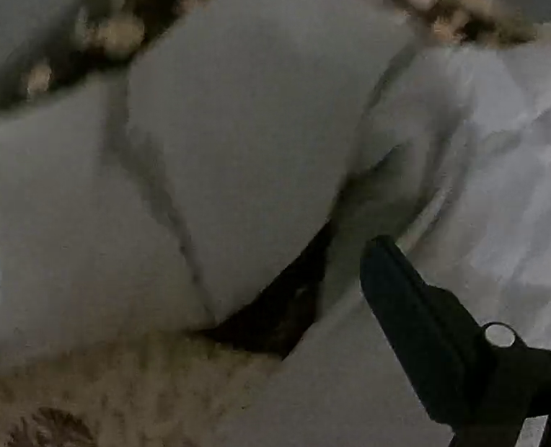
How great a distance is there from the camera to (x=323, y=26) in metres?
0.205

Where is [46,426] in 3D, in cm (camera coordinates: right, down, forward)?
(-10.8, 11.2, 19.4)

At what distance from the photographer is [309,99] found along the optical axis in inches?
7.68

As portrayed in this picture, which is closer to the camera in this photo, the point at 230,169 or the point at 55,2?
the point at 230,169

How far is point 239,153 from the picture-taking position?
0.207 meters

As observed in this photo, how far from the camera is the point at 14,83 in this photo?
276 millimetres

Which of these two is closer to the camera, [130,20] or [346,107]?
[346,107]

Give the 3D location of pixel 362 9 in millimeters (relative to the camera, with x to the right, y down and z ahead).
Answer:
(49, -107, 211)

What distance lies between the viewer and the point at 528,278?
0.718 feet

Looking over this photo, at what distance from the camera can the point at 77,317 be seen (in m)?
0.186

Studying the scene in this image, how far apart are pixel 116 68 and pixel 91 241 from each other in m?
0.167

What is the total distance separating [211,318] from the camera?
23.2 centimetres

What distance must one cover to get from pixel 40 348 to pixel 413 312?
0.166m

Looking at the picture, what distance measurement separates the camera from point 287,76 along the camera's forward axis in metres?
0.201

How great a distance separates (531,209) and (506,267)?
5.6cm

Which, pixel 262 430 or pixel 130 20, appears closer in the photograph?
pixel 262 430

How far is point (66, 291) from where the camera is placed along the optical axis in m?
0.187

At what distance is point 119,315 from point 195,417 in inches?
2.69

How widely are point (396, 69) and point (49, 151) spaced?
0.582 feet

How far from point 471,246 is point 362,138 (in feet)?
0.299

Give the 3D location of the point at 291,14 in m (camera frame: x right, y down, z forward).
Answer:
(0.011, -0.106, 0.215)
